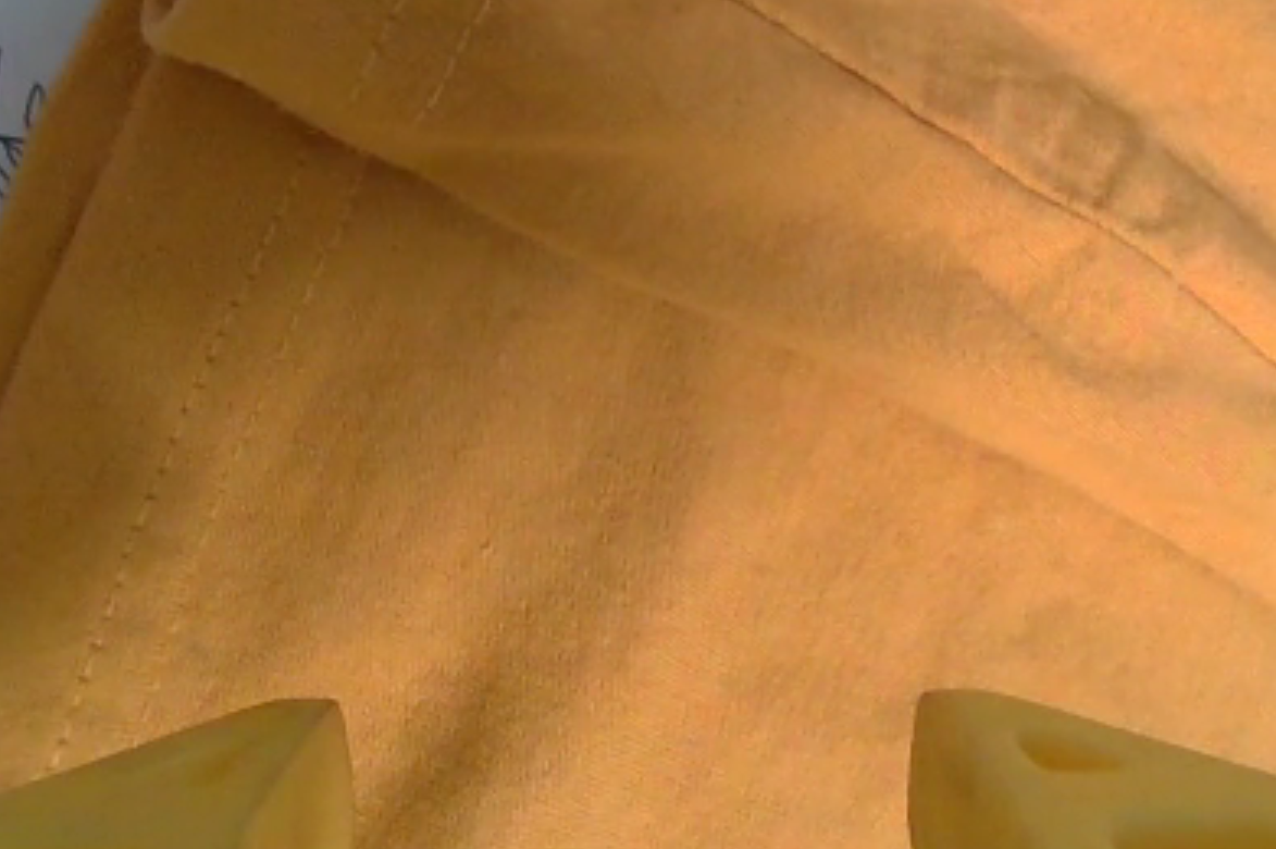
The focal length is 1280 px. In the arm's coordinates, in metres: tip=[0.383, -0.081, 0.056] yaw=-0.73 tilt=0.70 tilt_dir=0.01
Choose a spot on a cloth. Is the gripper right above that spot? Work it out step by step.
Cloth: at (762, 184)
Where the gripper would land: (431, 635)
Offset right in the picture ≈ 0.040 m
Offset up in the picture ≈ 0.045 m
Picture right, in the arm's axes = (cos(yaw), sin(yaw)) = (cos(-0.73), sin(-0.73)) = (0.745, -0.667)
Picture up, in the arm's axes = (-sin(yaw), cos(yaw)) = (0.667, 0.745)
Move = offset right × picture right + offset up × picture up = 0.040 × (0.745, -0.667) + 0.045 × (0.667, 0.745) = (0.060, 0.007) m
Goal = tip + move = (0.383, -0.081) + (0.060, 0.007) = (0.443, -0.074) m
Length of the move = √(0.060² + 0.007²) = 0.060 m
Lined up (within 0.02 m)? 0.060 ≥ 0.02, so no
